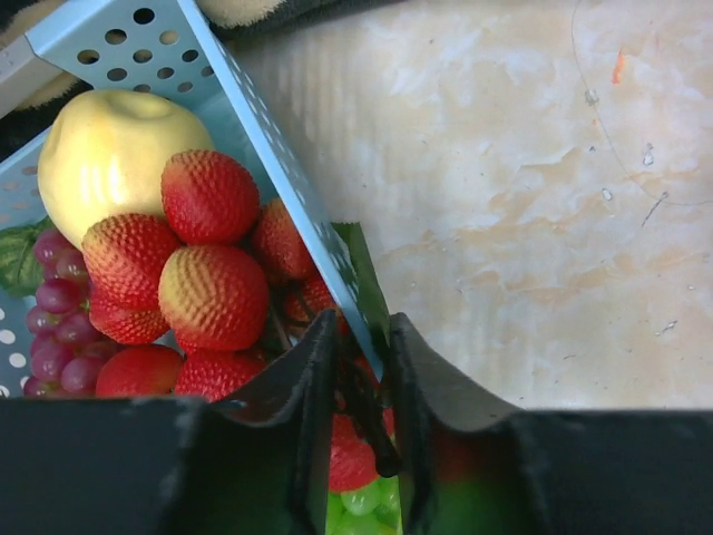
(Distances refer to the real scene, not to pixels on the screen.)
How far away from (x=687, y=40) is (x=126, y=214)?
25.7 cm

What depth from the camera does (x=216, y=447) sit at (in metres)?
0.034

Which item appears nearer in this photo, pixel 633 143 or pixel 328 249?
pixel 328 249

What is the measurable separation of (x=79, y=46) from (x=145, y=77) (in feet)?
0.093

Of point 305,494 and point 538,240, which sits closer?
point 305,494

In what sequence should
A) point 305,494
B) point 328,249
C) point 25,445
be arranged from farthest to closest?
point 328,249, point 305,494, point 25,445

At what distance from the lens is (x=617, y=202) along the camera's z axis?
20.6cm

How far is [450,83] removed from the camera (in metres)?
0.219

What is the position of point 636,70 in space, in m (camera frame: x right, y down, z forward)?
(0.129, -0.093, 0.203)

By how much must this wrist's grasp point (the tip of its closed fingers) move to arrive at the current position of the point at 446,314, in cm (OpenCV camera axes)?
(4.2, 0.5, 7.3)

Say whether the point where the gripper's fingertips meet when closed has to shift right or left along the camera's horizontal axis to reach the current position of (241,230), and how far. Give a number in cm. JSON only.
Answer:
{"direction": "left", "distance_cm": 4.7}

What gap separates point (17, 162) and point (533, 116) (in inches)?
9.46

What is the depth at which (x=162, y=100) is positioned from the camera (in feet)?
0.626

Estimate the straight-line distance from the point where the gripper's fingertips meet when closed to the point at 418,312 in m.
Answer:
0.081

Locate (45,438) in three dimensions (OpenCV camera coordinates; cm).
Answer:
(-2.4, 1.3, 3.3)

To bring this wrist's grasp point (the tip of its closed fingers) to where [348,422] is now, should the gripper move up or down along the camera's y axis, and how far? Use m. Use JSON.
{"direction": "down", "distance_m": 0.030}

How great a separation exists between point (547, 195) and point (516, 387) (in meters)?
0.096

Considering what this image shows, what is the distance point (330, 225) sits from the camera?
18.9 cm

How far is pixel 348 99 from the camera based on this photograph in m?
0.229

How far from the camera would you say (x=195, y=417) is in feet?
0.110

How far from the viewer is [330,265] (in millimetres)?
137

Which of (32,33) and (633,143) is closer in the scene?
(32,33)

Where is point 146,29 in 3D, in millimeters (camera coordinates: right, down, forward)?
(-86, -95, 171)

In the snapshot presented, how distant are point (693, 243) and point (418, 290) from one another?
130mm

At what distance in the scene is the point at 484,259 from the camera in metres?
0.218

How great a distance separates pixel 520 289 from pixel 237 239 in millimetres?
137

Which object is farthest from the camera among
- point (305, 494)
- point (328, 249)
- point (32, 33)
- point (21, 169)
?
point (21, 169)
